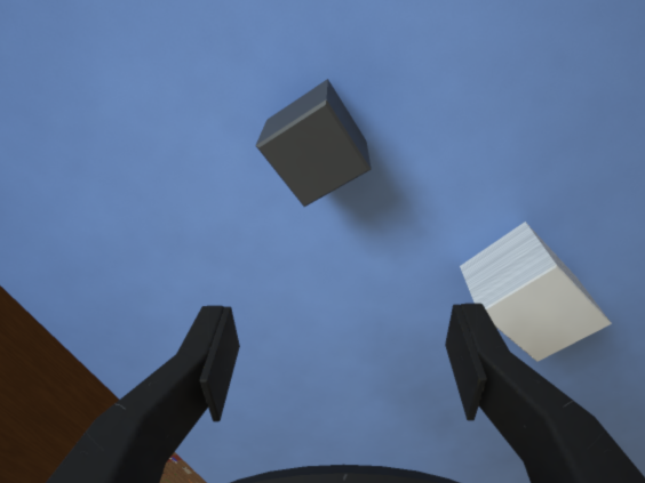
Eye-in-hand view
1. Out of the box at 532,294 and the block at 315,144, which one is the farther away? Use a full sentence.
From the camera's viewpoint, the farther of the box at 532,294 and the block at 315,144 is the box.
2. Find the distance between pixel 424,337 and the box at 532,294. Use a full sentence.
Between pixel 424,337 and the box at 532,294, the distance is 98 millimeters.
3. What's the distance between the block at 315,144 and pixel 49,281? Use a full sentence.
The actual distance between the block at 315,144 and pixel 49,281 is close to 209 millimeters.
4. Distance from pixel 536,278 to pixel 581,159? Use a full sentence.
A straight line from pixel 581,159 to pixel 536,278 would be 67 millimeters long.
